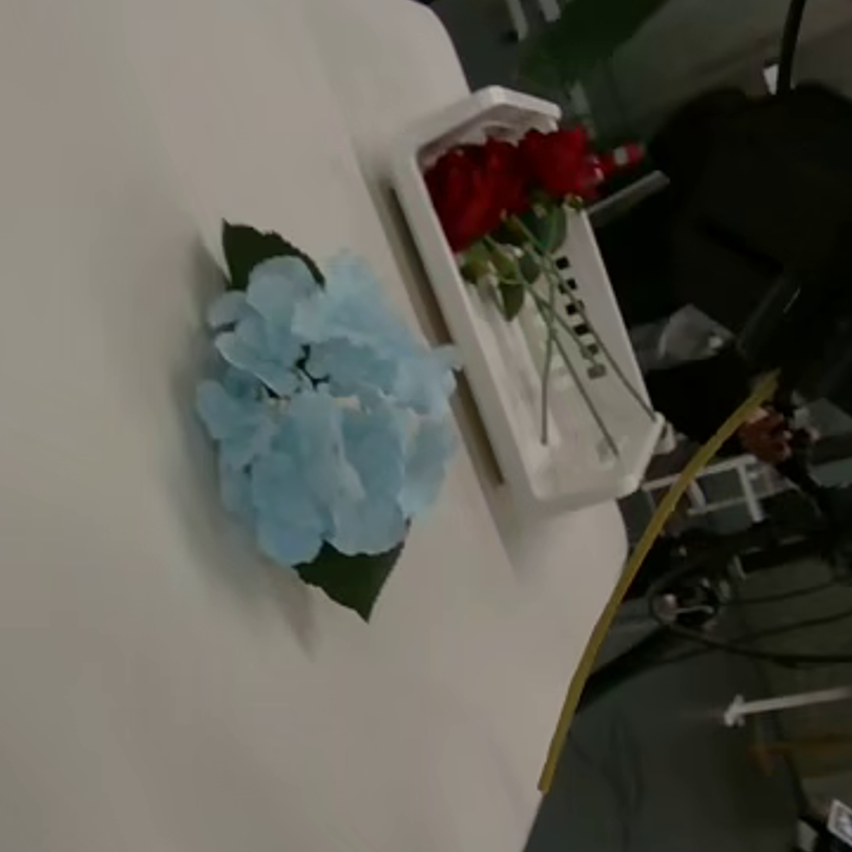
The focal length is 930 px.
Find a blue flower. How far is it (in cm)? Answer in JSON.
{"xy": [308, 412], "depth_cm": 47.1}
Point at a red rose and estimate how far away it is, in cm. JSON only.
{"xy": [566, 162], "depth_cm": 86.1}
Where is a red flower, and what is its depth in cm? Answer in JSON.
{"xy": [467, 192], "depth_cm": 79.1}
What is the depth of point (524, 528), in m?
0.905
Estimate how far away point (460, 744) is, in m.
0.667
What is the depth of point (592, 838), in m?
2.962
